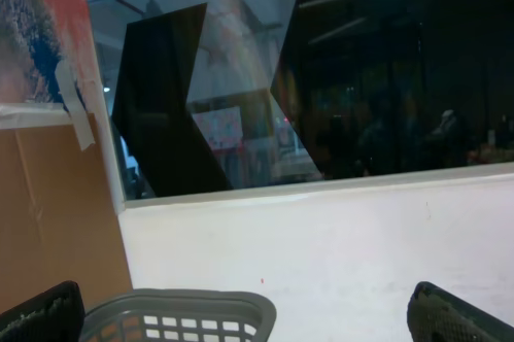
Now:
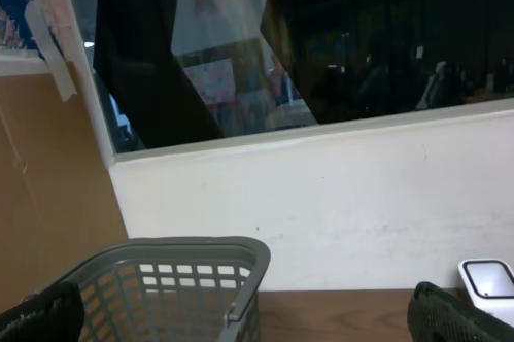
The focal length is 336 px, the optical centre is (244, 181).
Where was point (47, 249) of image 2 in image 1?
hidden
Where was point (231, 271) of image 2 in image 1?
[236, 327]
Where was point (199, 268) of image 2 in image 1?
[204, 323]
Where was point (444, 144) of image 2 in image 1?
[447, 205]
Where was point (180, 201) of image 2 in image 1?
[186, 250]
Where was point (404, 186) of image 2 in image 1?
[409, 245]
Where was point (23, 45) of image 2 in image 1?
[50, 99]
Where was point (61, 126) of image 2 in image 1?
[77, 173]
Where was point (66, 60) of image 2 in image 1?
[87, 112]
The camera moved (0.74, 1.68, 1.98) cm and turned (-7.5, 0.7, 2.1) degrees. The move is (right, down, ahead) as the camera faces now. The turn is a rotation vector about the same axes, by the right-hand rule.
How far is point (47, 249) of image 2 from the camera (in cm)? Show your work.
Same point in image 1: hidden, so can't triangulate
Depth ≈ 61.9 cm
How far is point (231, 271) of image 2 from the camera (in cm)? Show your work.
Same point in image 1: (236, 327)
Lens distortion: small
Without the rotation = (236, 327) rotated by (7.5, -0.7, -2.1) degrees = (237, 278)
Disparity in y = 278 - 271 = 7 px, too small to triangulate
Depth ≈ 50.4 cm
